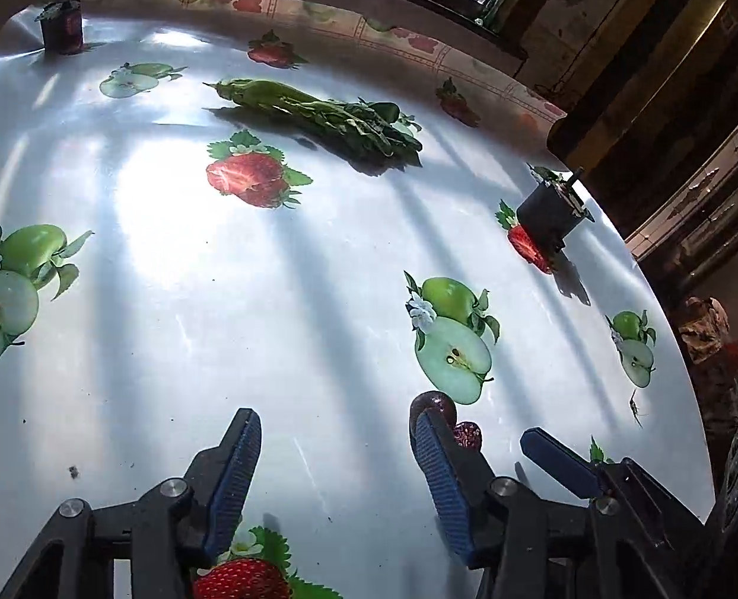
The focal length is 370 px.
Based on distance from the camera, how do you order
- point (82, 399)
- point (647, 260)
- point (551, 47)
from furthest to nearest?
1. point (647, 260)
2. point (551, 47)
3. point (82, 399)

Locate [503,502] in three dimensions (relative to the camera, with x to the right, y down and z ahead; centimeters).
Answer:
(3.3, 4.7, 7.2)

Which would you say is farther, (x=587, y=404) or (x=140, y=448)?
(x=587, y=404)

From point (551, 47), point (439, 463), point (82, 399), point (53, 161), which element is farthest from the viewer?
point (551, 47)

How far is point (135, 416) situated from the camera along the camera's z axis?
0.124m

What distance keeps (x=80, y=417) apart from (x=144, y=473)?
0.124ft

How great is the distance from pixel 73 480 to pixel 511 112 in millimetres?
661

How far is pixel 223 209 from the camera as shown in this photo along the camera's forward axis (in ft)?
0.669

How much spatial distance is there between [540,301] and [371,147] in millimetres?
194

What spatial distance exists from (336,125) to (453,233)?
0.132 metres

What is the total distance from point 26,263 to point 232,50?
0.358 m

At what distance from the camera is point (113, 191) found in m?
0.178

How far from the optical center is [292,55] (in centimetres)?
38.0

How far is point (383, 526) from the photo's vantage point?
0.143 meters

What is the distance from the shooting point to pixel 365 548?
5.29 inches

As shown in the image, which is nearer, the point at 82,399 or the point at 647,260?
the point at 82,399

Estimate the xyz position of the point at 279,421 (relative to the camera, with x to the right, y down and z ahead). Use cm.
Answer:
(-3.9, 5.4, 15.2)

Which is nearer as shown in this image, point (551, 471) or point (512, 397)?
point (551, 471)

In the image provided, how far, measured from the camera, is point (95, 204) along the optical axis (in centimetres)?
16.8

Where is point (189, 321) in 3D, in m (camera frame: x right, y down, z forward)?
(-0.085, 0.010, 0.158)

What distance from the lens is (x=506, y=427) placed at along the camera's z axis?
0.204m

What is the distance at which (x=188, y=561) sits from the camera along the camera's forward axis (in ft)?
0.184

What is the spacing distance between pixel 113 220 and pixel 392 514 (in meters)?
0.216
